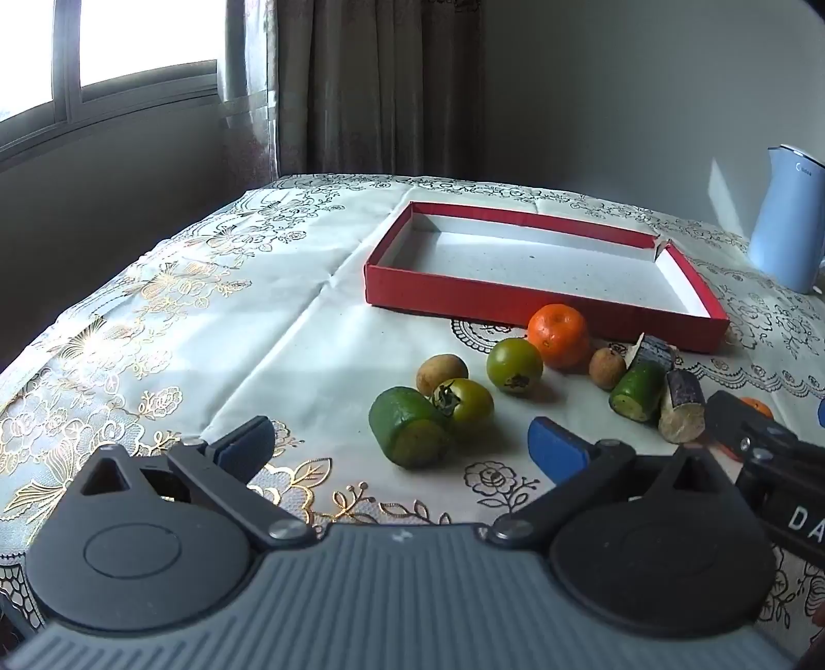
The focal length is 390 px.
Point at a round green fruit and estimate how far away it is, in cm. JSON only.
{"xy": [514, 361], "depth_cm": 21.4}
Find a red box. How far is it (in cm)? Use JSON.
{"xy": [462, 261], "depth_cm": 37.0}
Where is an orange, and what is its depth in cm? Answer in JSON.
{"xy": [557, 329], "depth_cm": 23.5}
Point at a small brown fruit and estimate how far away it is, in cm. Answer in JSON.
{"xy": [608, 368], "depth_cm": 21.7}
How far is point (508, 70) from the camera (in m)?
1.079
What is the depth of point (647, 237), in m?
0.386
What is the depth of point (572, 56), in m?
0.919
